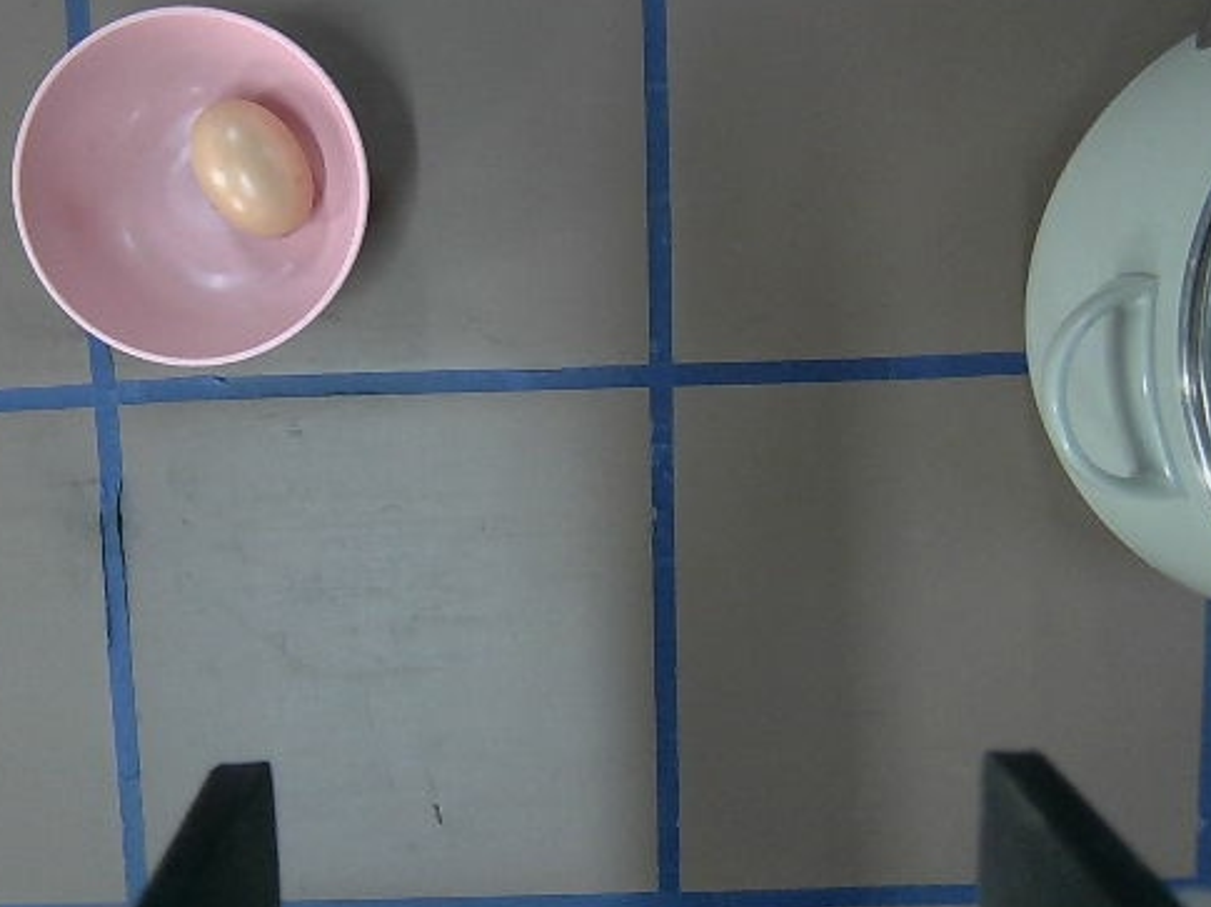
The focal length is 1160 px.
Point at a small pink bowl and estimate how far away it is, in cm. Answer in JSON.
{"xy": [131, 248], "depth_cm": 47.9}
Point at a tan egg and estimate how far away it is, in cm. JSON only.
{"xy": [248, 156], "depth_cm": 45.4}
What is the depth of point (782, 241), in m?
0.491
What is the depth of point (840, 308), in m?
0.493
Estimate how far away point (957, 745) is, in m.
0.511
